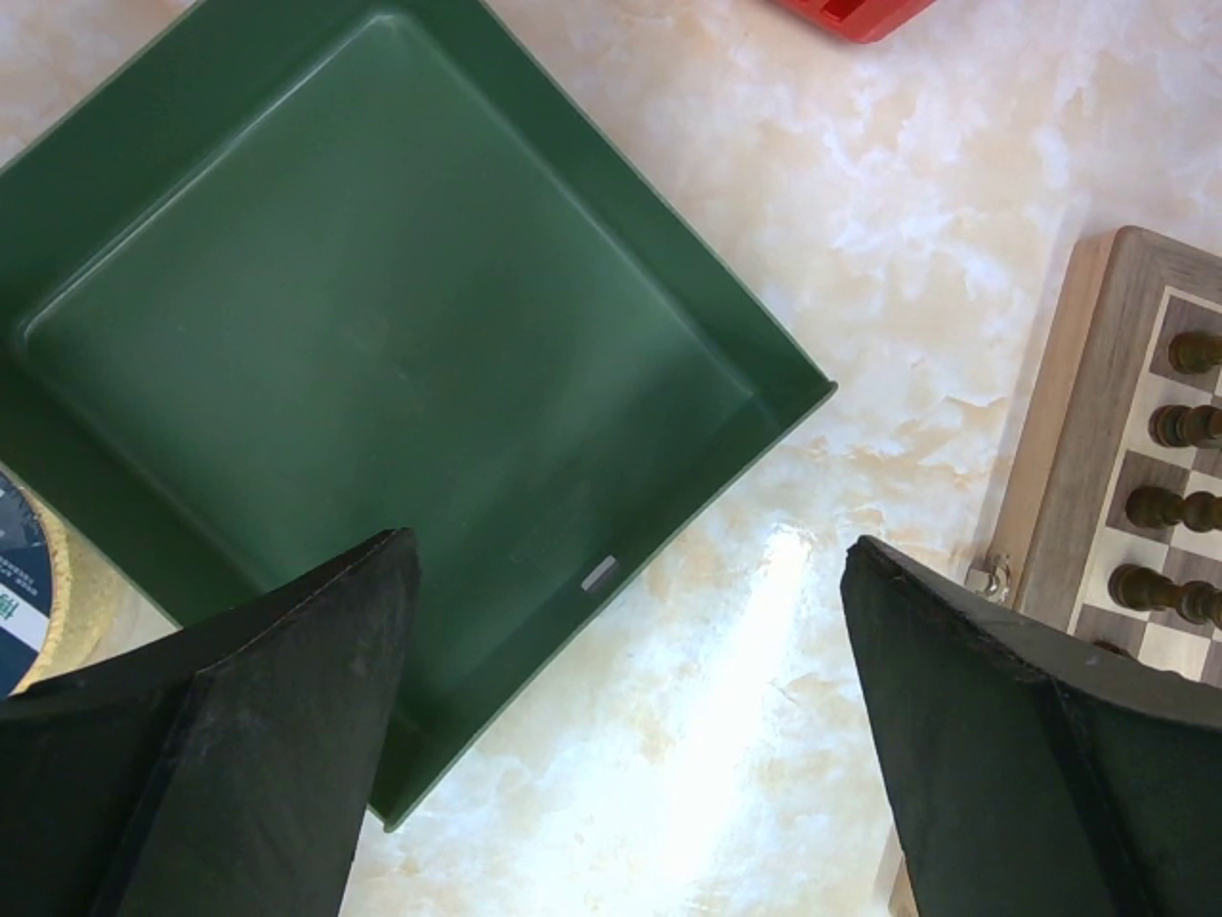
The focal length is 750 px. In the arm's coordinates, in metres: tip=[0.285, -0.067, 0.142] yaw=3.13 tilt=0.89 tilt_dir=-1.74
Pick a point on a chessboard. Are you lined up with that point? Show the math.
Chessboard: pixel (1138, 291)
Spot straight below the gripper: (564, 513)
Offset right in the picture ≈ 0.216 m
Offset up in the picture ≈ 0.084 m
Picture right, in the arm's axes = (cos(yaw), sin(yaw)) = (cos(3.13), sin(3.13)) = (-1.000, 0.012)
Picture up, in the arm's axes = (-sin(yaw), cos(yaw)) = (-0.012, -1.000)
Move = offset right × picture right + offset up × picture up = 0.216 × (-1.000, 0.012) + 0.084 × (-0.012, -1.000) = (-0.217, -0.081) m
New position = tip + move = (0.285, -0.067) + (-0.217, -0.081) = (0.068, -0.148) m
Length of the move = √((-0.217)² + (-0.081)²) = 0.232 m
Lined up (within 0.02 m)? 0.232 ≥ 0.02, so no
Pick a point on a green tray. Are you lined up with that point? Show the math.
Green tray: pixel (337, 285)
Spot straight below the gripper: (564, 513)
Offset right in the picture ≈ -0.080 m
Offset up in the picture ≈ 0.080 m
Picture right, in the arm's axes = (cos(yaw), sin(yaw)) = (cos(3.13), sin(3.13)) = (-1.000, 0.012)
Picture up, in the arm's axes = (-sin(yaw), cos(yaw)) = (-0.012, -1.000)
Move = offset right × picture right + offset up × picture up = -0.080 × (-1.000, 0.012) + 0.080 × (-0.012, -1.000) = (0.079, -0.081) m
New position = tip + move = (0.285, -0.067) + (0.079, -0.081) = (0.364, -0.148) m
Length of the move = √(0.079² + (-0.081)²) = 0.113 m
Lined up (within 0.02 m)? 0.113 ≥ 0.02, so no
